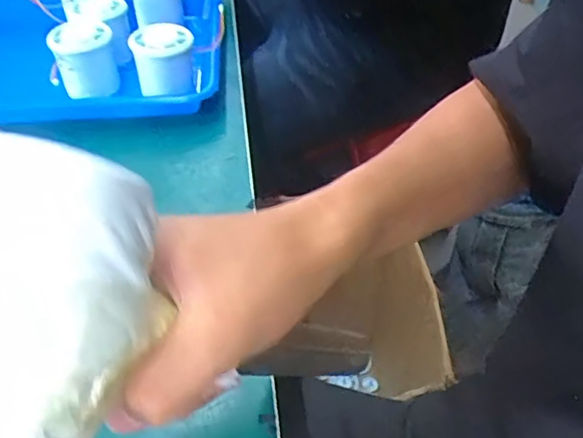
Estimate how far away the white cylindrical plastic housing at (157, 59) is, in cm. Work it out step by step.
Opposite edges: (161, 22), (161, 96)
True size ≈ 6.7 cm
Apparent size = 96 - 22 = 74 px
Focal length ≈ 570 px
Distance = focal length * true size / apparent size = 570 * 6.7 / 74 = 51.6 cm
